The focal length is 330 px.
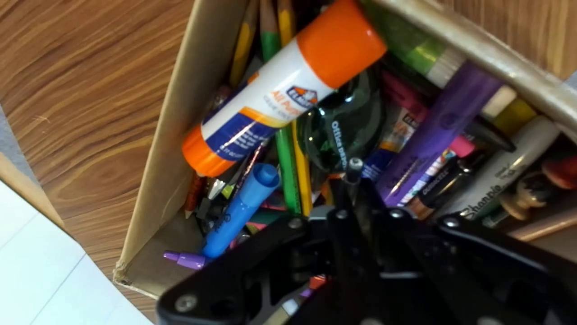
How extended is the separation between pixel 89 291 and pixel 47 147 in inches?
81.30

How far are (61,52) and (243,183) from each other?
18.5cm

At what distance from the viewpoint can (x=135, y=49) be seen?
0.240m

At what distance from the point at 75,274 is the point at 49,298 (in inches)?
6.91

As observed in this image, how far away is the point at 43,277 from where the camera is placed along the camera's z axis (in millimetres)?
1806

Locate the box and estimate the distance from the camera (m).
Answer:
(169,121), 0.142 m

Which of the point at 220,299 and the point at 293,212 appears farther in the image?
the point at 293,212

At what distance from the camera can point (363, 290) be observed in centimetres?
7.9

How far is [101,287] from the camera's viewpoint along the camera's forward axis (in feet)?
6.681

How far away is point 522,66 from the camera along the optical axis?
0.102 meters

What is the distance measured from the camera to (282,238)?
110mm

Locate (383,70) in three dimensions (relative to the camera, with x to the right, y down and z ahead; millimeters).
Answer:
(47, -47, 166)

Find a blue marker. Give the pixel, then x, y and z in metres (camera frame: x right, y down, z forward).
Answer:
(241, 209), at (-0.030, 0.028, 0.204)

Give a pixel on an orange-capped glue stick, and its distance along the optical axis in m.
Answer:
(284, 90), 0.131 m

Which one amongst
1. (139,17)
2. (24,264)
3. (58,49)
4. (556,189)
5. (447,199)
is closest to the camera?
(556,189)

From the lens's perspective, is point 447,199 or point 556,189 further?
point 447,199

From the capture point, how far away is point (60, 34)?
24.5 centimetres

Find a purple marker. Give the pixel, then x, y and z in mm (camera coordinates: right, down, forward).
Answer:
(439,131), at (69, -15, 154)

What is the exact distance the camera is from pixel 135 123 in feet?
0.919

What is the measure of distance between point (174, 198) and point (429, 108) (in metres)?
0.173

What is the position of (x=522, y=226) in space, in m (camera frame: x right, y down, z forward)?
(0.125, 0.034, 0.179)
